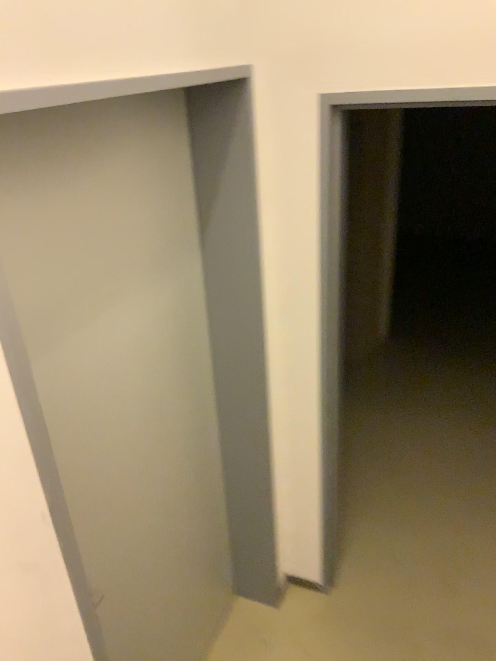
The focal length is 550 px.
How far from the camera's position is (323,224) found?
1.72 metres

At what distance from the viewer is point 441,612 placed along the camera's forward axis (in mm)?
2322

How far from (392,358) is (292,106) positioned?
2920mm

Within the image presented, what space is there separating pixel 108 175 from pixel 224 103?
449mm

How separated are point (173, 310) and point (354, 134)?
7.77 ft

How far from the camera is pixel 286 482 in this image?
7.38ft

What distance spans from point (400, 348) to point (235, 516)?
99.8 inches

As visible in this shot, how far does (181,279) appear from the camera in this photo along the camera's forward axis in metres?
1.69

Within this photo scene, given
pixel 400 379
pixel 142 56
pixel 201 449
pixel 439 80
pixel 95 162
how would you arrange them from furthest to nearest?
1. pixel 400 379
2. pixel 201 449
3. pixel 439 80
4. pixel 95 162
5. pixel 142 56

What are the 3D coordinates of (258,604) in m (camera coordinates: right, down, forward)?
(0.05, 1.19, 2.34)

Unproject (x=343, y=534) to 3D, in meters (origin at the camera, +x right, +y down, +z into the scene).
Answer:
(0.48, 1.04, 2.73)

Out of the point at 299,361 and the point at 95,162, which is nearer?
the point at 95,162

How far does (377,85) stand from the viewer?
4.89 ft

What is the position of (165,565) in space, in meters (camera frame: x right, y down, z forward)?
(-0.26, 0.79, 1.79)

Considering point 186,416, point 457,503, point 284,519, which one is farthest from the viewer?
point 457,503

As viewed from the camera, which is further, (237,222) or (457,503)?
(457,503)

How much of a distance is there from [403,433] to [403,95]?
2.40m

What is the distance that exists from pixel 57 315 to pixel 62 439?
0.95 ft

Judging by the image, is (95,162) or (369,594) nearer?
(95,162)

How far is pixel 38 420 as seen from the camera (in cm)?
87

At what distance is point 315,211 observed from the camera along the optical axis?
171cm

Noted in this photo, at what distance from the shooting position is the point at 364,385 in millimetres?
3883

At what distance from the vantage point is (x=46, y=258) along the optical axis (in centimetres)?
114
